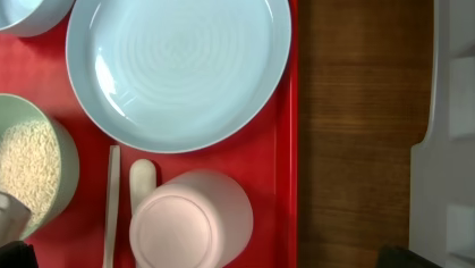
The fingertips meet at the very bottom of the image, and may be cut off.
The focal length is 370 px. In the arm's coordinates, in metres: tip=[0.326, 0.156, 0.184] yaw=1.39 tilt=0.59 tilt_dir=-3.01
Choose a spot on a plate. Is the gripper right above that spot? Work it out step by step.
Plate: at (178, 40)
Going straight down, the gripper lands at: (257, 204)
Gap right in the picture ≈ -0.063 m
Gap up in the picture ≈ 0.134 m
Picture right, in the arm's axes = (cos(yaw), sin(yaw)) = (cos(1.39), sin(1.39)) = (0.180, 0.984)
Picture up, in the arm's axes = (-sin(yaw), cos(yaw)) = (-0.984, 0.180)
Move = gap right * picture right + gap up * picture up = -0.063 * (0.180, 0.984) + 0.134 * (-0.984, 0.180) = (-0.143, -0.038) m
Goal = tip + move = (0.326, 0.156) + (-0.143, -0.038) = (0.183, 0.118) m
Distance to move = sqrt((-0.143)^2 + (-0.038)^2) = 0.148 m
Lined up (within 0.02 m)? 0.148 >= 0.02, so no
